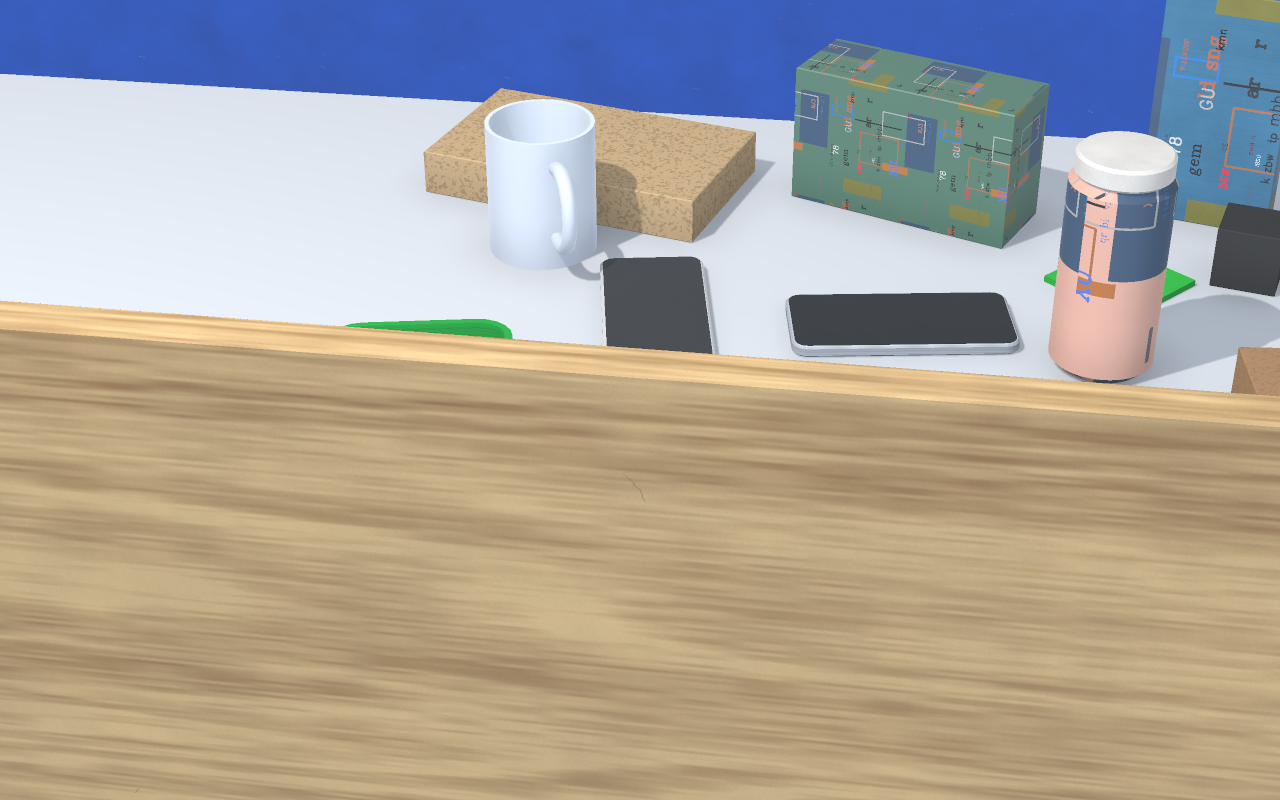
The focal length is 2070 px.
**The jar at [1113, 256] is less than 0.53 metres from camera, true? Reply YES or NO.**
NO.

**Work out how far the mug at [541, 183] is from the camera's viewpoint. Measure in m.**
The mug at [541, 183] lies at roughly 1.41 metres from the camera.

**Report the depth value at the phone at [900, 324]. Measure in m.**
From where the picture was taken, the phone at [900, 324] is about 1.36 metres away.

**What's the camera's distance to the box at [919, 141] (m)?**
The depth of the box at [919, 141] is 1.46 metres.

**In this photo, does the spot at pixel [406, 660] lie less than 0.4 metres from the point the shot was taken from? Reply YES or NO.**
NO.

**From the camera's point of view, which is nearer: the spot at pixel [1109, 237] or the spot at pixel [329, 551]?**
Measured from the camera, the closer of the spot at pixel [1109, 237] and the spot at pixel [329, 551] is the spot at pixel [329, 551].

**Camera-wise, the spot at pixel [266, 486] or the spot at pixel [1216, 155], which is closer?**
Between the spot at pixel [266, 486] and the spot at pixel [1216, 155], the lens is nearest to the spot at pixel [266, 486].

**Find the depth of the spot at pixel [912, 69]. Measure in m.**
Relative to the camera, the spot at pixel [912, 69] sits at a depth of 1.48 metres.

